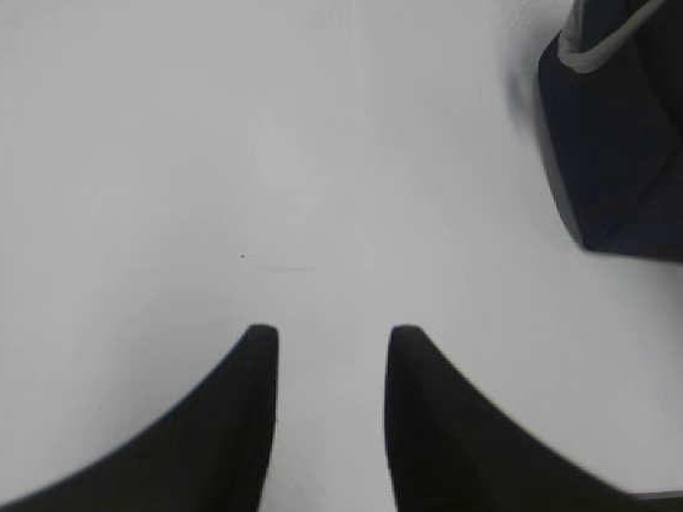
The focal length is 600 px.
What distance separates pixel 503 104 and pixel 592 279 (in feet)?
0.595

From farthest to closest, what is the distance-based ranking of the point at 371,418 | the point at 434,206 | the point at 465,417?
1. the point at 434,206
2. the point at 371,418
3. the point at 465,417

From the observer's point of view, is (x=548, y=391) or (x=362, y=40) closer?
(x=548, y=391)

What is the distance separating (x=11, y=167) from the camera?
0.437 metres

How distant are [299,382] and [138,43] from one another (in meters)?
0.357

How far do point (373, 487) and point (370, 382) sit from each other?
2.29 inches

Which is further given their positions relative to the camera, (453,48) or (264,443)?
(453,48)

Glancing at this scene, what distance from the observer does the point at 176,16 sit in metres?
0.562

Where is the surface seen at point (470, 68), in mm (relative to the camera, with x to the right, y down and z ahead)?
(117, -171, 543)

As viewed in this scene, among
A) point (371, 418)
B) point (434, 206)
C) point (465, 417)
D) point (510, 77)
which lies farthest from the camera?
point (510, 77)

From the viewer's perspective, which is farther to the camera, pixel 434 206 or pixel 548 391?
pixel 434 206

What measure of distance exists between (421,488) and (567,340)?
0.322m

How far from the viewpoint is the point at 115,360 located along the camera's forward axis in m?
0.356

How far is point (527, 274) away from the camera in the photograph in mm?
413

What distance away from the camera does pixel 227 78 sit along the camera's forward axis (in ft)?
1.681

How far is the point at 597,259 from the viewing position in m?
0.426

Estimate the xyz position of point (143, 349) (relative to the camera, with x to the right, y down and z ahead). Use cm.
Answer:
(-11.9, 5.6, 36.1)

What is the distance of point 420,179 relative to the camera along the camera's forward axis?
0.458m

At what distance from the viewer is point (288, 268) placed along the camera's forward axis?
1.319 ft

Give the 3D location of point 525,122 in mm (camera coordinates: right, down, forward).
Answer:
(154, -112, 504)

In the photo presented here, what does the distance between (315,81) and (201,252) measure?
20.3cm

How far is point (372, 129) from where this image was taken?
48.7 centimetres

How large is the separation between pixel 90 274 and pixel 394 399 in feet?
1.074
